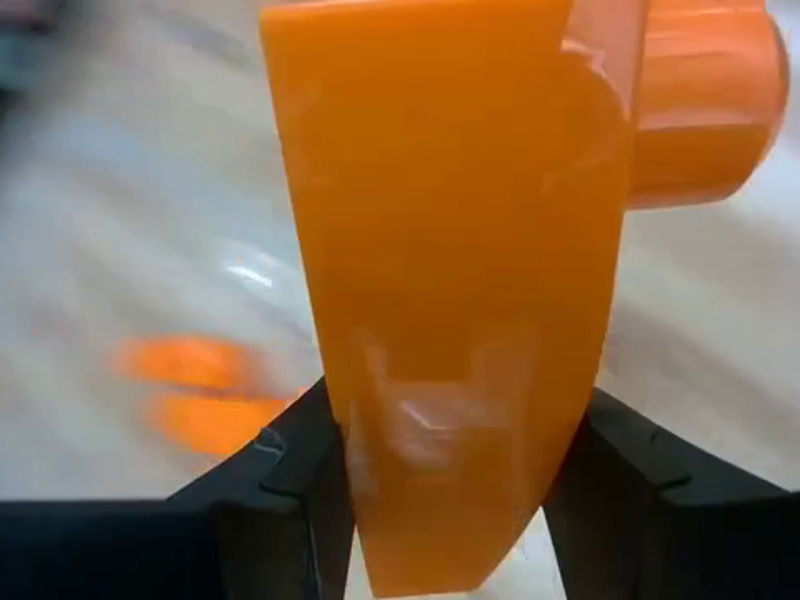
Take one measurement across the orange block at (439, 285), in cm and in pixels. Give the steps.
Actual size ≈ 3.9 cm
Opposite edges: (313, 309), (617, 252)
Apparent size = √((617 - 313)² + (309 - 252)²) = 309 px
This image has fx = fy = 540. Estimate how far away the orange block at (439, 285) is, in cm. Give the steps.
Distance from the camera = focal length × actual size / apparent size = 540 × 3.9 / 309 = 6.8 cm
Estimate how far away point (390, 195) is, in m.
0.063
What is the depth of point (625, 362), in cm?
29.3
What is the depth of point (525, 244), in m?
0.066
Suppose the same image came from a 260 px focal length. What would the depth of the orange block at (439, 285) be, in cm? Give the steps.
Distance from the camera = focal length × actual size / apparent size = 260 × 3.9 / 309 = 3.3 cm
